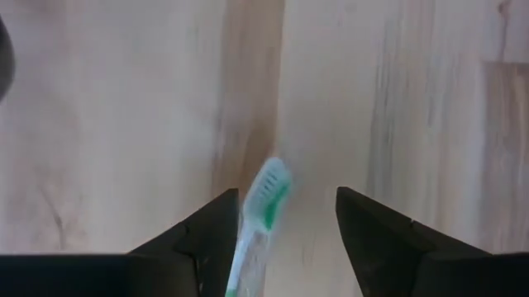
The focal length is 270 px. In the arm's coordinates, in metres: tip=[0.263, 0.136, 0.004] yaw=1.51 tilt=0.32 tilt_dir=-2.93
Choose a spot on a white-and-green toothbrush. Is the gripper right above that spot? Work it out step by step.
White-and-green toothbrush: pixel (266, 194)
Where the gripper would land: (291, 190)
Gap right in the picture ~ -0.011 m
Gap up in the picture ~ -0.002 m
Picture right, in the arm's axes = (cos(yaw), sin(yaw)) = (cos(1.51), sin(1.51)) = (0.061, 0.998)
Picture up, in the arm's axes = (-sin(yaw), cos(yaw)) = (-0.998, 0.061)
Move = gap right * picture right + gap up * picture up = -0.011 * (0.061, 0.998) + (-0.002) * (-0.998, 0.061) = (0.001, -0.011) m
Goal = tip + move = (0.263, 0.136) + (0.001, -0.011) = (0.264, 0.125) m
Length of the move = sqrt(0.001**2 + (-0.011)**2) = 0.011 m
Lined up (within 0.02 m)? 0.011 < 0.02, so yes
